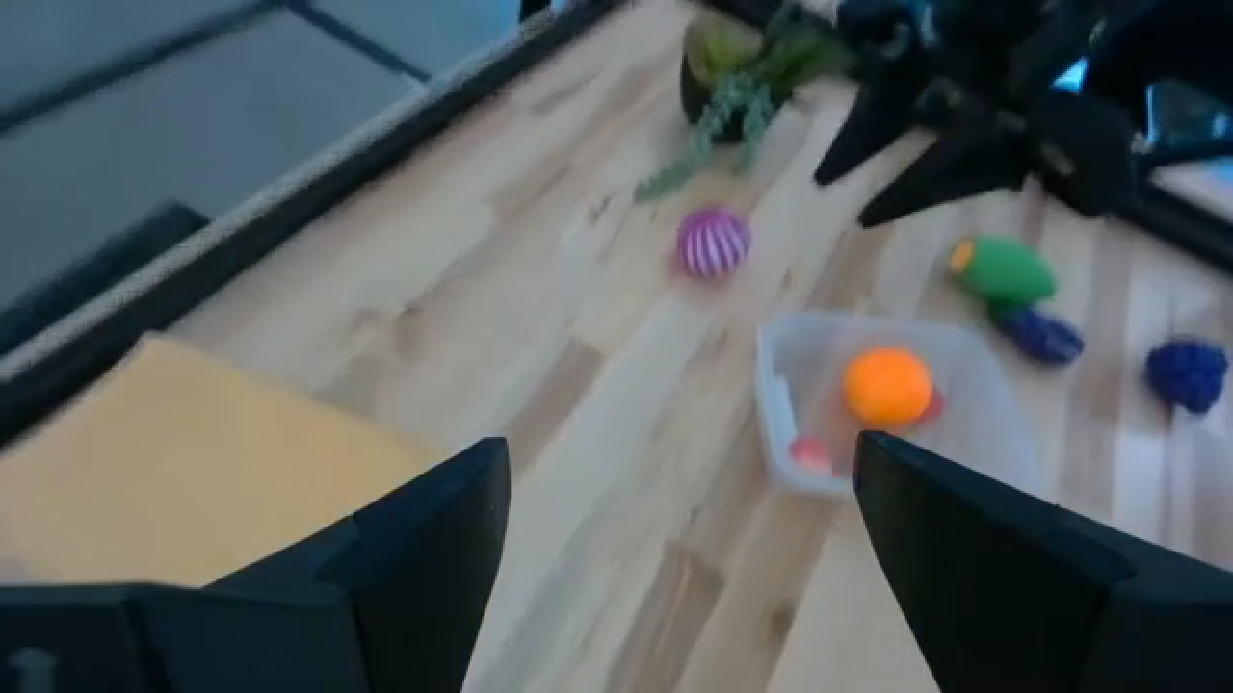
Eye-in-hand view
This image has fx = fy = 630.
1. The ball at x=713, y=237 — how wide is it in reality?
5.3 centimetres.
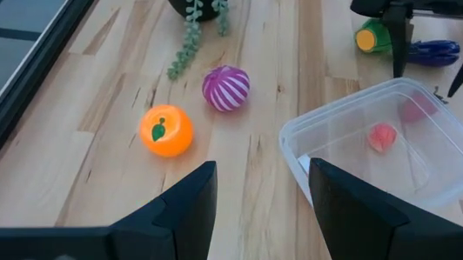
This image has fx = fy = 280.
2. The striped ball at x=226, y=86 — how wide is it in reality?
5.2 centimetres.
